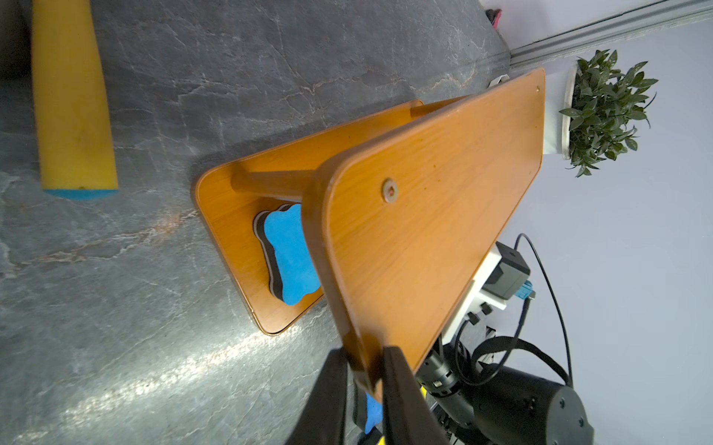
<question>For this image, is the spot at pixel (134, 279) less than 28 centimetres away from the camera? True or false?</question>
<answer>True.</answer>
<question>Quick one: the spot at pixel (425, 197) or the spot at pixel (593, 50), which is farther out from the camera?</question>
<answer>The spot at pixel (593, 50).</answer>
<question>What is the depth value of the spot at pixel (355, 329)?</question>
<answer>Approximately 8.3 centimetres.</answer>
<question>need distance the spot at pixel (319, 37) to the spot at pixel (425, 197)</question>
<answer>Approximately 19.7 centimetres.</answer>
<question>Measure how far the spot at pixel (355, 66) and the spot at pixel (134, 279) are from each other.</question>
<answer>Approximately 24.8 centimetres.</answer>
<question>Now determine: the spot at pixel (595, 155) or the spot at pixel (319, 37), which is farther from the camera?</question>
<answer>The spot at pixel (595, 155).</answer>
<question>How far back from the lens is the spot at pixel (355, 66)?</question>
<answer>Approximately 25.7 centimetres.</answer>
